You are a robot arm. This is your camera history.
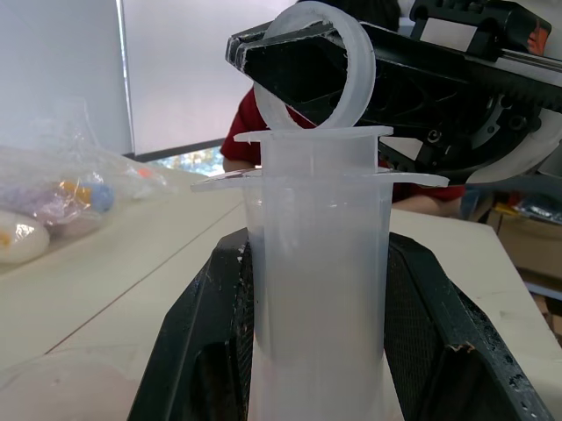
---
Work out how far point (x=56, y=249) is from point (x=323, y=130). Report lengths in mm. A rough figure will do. I'd say 389 mm.
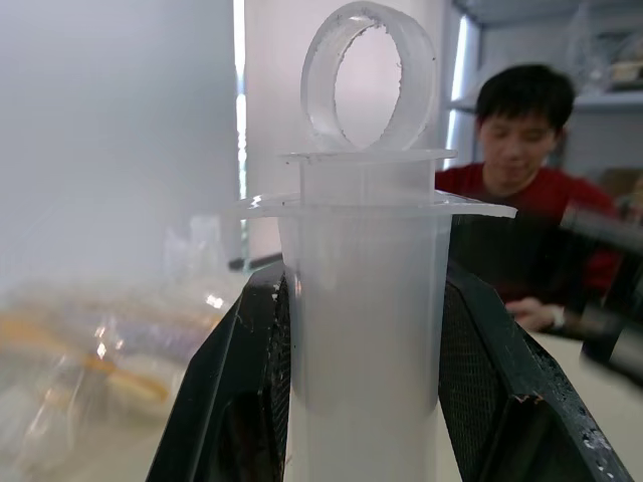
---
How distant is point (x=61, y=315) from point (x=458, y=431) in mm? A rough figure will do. My estimate is 406 mm.
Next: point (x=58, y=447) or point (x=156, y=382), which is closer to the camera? Point (x=58, y=447) is nearer.
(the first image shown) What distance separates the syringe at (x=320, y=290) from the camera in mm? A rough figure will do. About 80 mm from the camera.
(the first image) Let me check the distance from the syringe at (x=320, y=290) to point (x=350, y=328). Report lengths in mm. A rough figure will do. Just about 12 mm.
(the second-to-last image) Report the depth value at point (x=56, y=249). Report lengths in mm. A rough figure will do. 368 mm.
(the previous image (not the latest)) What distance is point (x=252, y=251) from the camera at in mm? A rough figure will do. I'd say 87 mm.
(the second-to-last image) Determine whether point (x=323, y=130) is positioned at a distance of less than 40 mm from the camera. no
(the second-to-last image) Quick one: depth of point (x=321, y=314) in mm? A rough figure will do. Close to 81 mm.
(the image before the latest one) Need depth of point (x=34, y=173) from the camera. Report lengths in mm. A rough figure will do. Around 363 mm.
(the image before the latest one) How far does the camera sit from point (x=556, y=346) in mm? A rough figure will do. 314 mm, roughly.
